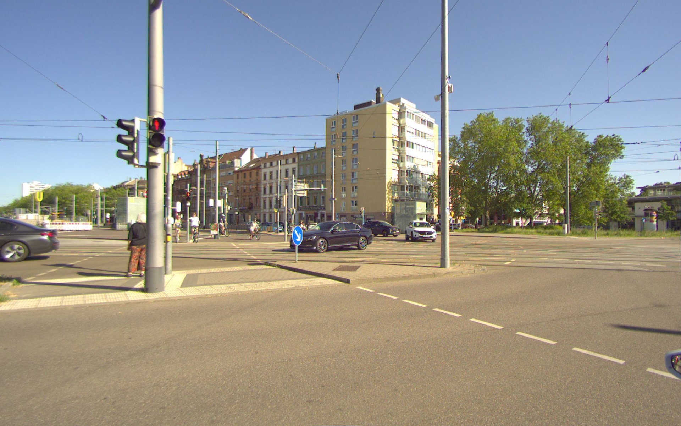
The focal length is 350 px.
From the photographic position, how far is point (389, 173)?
65277 millimetres

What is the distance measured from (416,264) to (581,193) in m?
68.4

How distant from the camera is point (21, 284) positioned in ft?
24.1

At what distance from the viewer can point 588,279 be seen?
8831mm

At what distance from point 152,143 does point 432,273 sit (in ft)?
22.6

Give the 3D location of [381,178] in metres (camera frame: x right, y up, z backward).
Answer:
(6.99, 6.66, -64.40)

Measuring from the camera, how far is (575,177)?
196 ft

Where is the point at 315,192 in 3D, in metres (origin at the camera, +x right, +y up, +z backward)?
(-5.98, 4.79, -76.16)

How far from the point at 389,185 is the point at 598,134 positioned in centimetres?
3934

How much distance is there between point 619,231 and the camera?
46025mm

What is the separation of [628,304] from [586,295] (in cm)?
70

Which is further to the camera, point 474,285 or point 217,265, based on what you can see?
point 217,265

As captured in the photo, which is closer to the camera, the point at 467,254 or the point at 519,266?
the point at 519,266

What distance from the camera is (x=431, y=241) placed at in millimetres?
23542

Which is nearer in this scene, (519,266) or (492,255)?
(519,266)

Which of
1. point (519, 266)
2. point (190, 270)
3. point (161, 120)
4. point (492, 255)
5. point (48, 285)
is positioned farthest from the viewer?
point (492, 255)

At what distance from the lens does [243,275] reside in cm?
851

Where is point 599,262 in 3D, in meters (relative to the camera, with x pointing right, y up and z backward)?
(8.93, -1.57, -12.16)

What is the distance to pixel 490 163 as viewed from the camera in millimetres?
58236

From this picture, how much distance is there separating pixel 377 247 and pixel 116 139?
1325cm

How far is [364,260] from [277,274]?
10.2ft

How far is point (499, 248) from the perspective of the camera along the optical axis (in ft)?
59.5

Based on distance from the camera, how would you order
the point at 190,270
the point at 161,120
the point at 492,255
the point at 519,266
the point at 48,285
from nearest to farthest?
the point at 161,120, the point at 48,285, the point at 190,270, the point at 519,266, the point at 492,255
